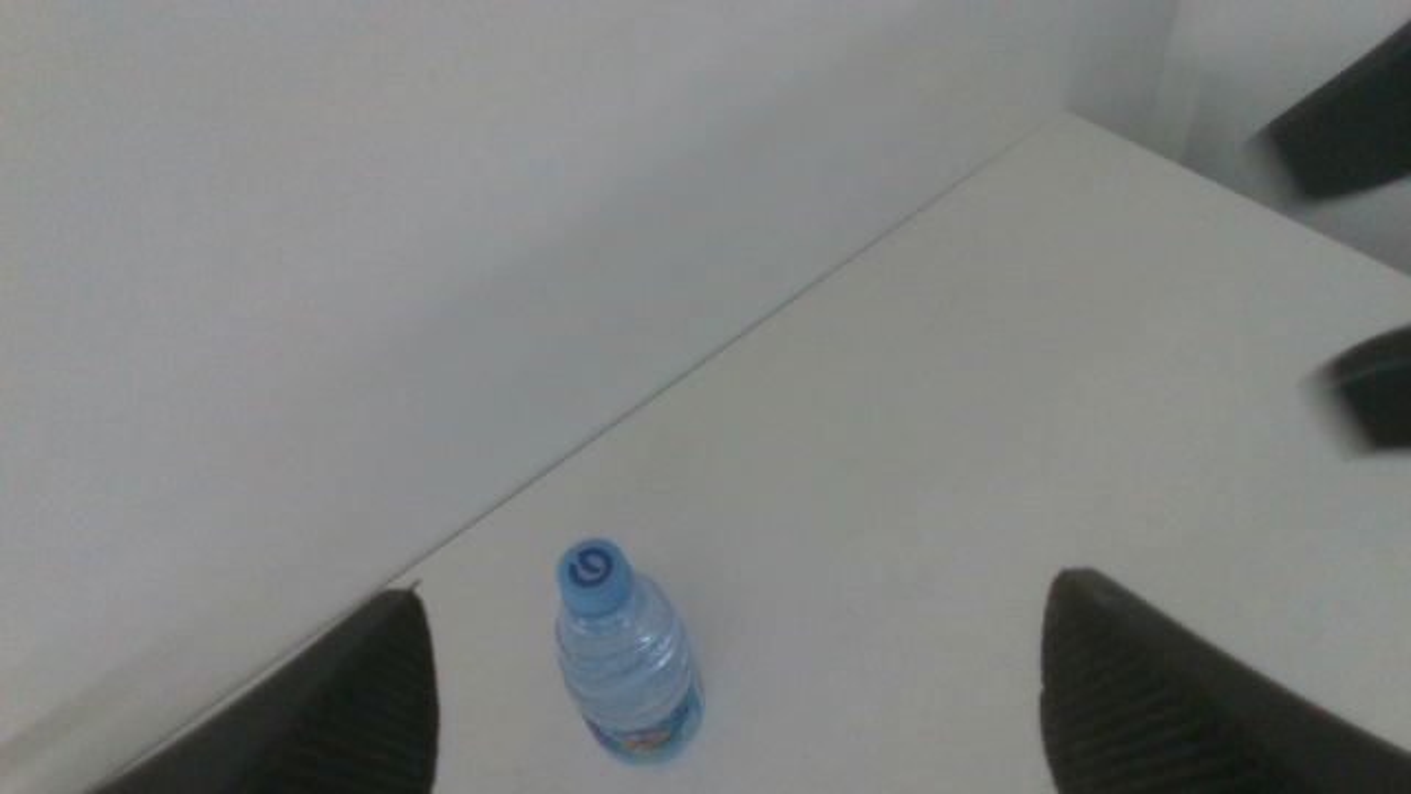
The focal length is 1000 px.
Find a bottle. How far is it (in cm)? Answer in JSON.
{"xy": [625, 647], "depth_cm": 45.2}
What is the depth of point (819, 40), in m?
0.62
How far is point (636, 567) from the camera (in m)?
0.64
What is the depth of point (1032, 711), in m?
0.54
